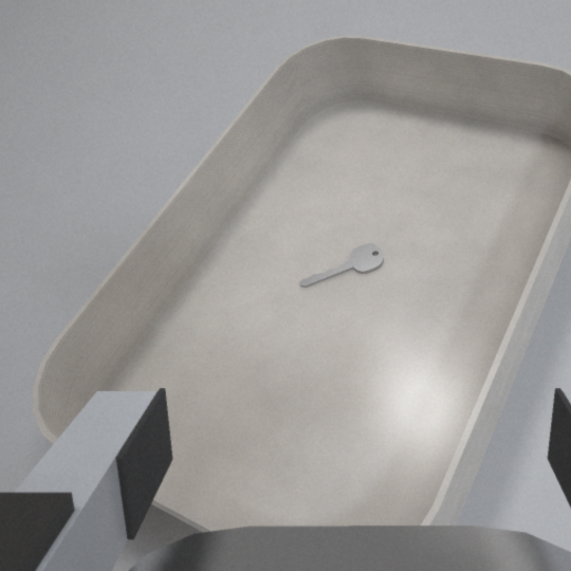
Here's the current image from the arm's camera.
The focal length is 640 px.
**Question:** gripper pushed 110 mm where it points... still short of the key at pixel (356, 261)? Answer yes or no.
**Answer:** yes

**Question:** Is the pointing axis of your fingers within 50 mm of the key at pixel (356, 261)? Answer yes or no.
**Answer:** yes

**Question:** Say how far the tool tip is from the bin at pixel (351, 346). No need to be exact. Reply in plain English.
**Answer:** 217 mm from the fingertips.

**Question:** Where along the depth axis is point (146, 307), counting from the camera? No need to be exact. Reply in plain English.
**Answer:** Around 379 mm.

